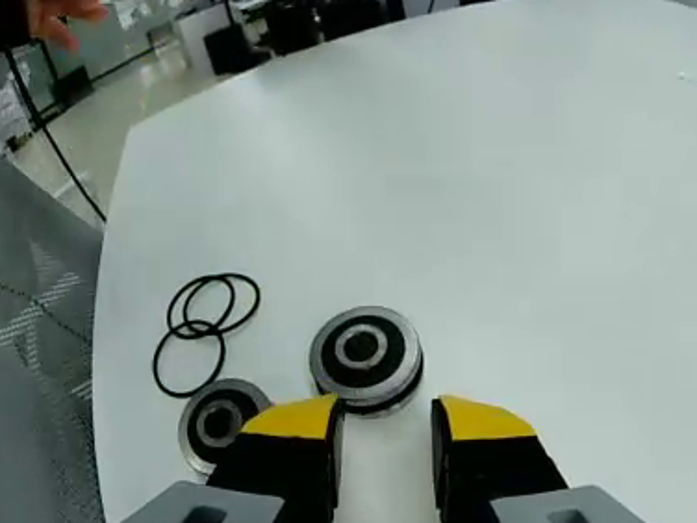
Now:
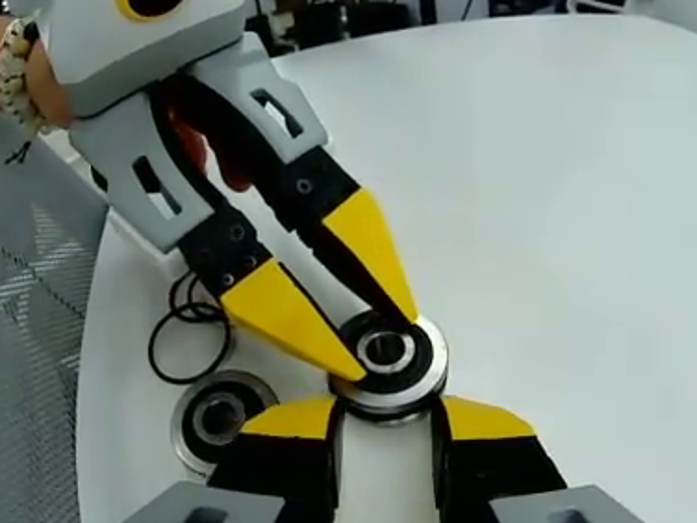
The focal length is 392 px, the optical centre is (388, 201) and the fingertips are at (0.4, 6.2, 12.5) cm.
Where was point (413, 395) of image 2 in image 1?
[390, 385]
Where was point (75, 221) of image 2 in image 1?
[72, 253]
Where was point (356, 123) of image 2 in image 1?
[334, 127]
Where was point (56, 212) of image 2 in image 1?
[53, 246]
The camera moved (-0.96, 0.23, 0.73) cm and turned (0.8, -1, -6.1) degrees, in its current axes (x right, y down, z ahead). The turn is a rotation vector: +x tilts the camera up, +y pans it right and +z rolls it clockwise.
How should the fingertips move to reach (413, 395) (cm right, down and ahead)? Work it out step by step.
Same point in image 1: (390, 385)
Lens distortion: too large to triangulate
Depth ≈ 11.2 cm
Right of the camera ≈ 0.8 cm
Down from the camera ≈ 6.1 cm
From the fingertips = (right, down, depth) − fingertips = (0.8, 6.1, 11.2) − (0.4, 6.2, 12.5) = (0.4, -0.1, -1.3) cm
Would the fingertips close on that exact spot? yes
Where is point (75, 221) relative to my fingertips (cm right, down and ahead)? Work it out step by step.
Same point in image 1: (72, 253)
Lens distortion: too large to triangulate
Depth ≈ 22.5 cm
Right of the camera ≈ -23.5 cm
Down from the camera ≈ 1.5 cm
From the fingertips = (right, down, depth) − fingertips = (-23.5, 1.5, 22.5) − (0.4, 6.2, 12.5) = (-23.9, -4.7, 10.0) cm
Would the fingertips close on that exact spot? no
